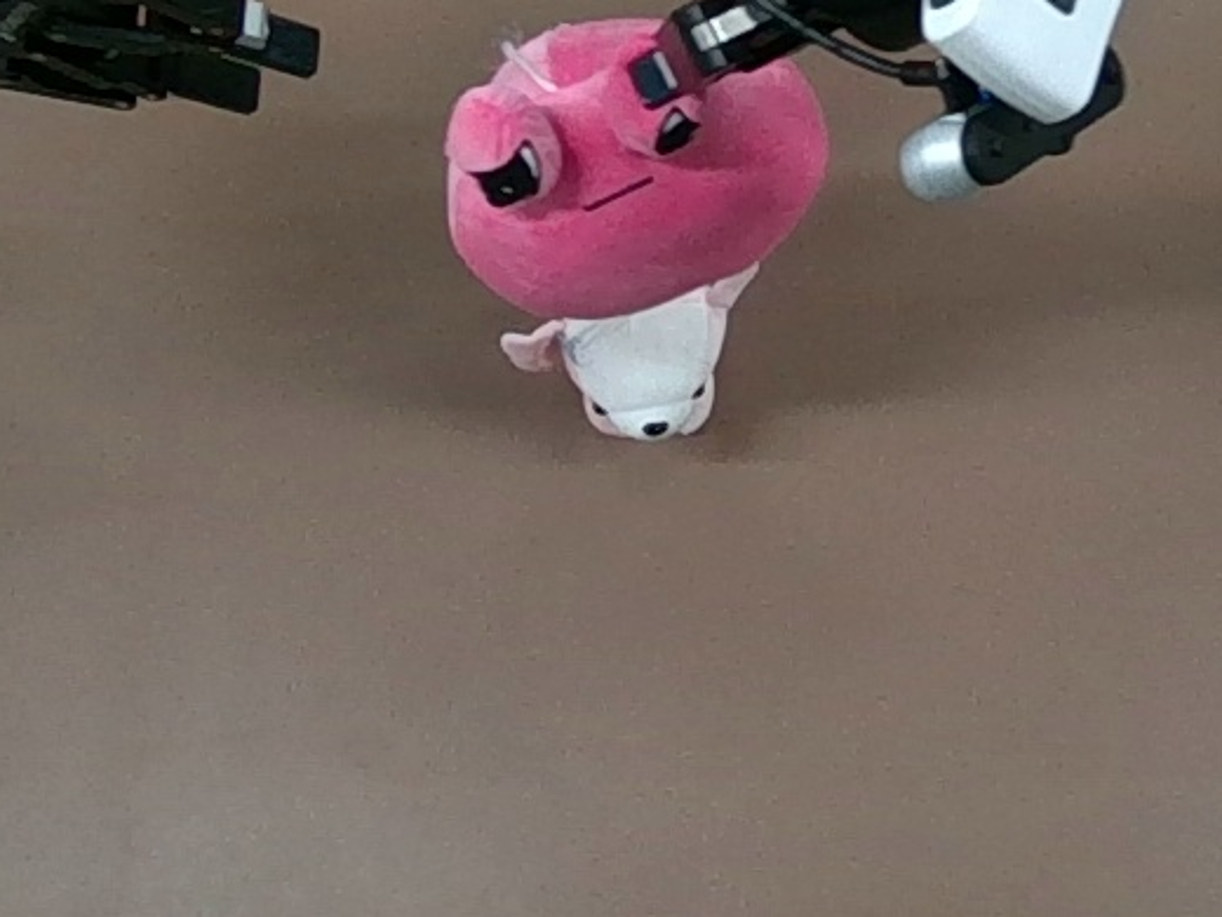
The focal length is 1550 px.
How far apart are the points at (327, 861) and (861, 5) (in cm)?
73.3
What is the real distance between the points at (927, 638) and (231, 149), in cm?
64.7
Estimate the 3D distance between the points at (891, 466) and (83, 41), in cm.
64.9
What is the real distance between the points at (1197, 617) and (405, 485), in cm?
56.1
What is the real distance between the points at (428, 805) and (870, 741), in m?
0.296
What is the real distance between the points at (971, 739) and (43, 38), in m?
0.712
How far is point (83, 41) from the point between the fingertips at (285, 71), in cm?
9.6
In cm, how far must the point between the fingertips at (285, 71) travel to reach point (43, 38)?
10.5
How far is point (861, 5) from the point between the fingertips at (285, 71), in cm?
27.3
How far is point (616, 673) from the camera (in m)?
1.052
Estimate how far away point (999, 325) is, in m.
1.135
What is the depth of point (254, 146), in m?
1.201
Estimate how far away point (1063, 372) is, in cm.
112.2
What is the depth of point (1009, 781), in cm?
102.0
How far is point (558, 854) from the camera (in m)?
1.013
